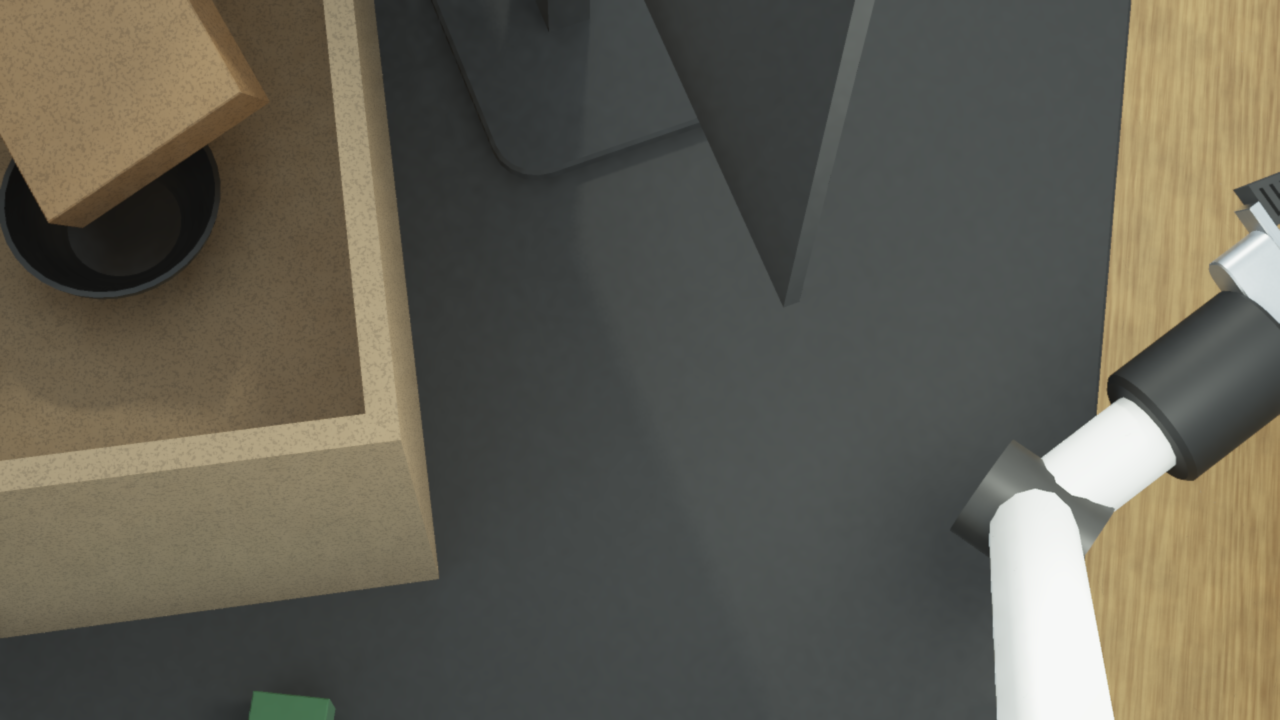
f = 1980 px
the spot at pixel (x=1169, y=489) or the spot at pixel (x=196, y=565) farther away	spot at pixel (x=1169, y=489)
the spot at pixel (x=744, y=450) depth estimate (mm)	1047
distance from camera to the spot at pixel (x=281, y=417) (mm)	1044
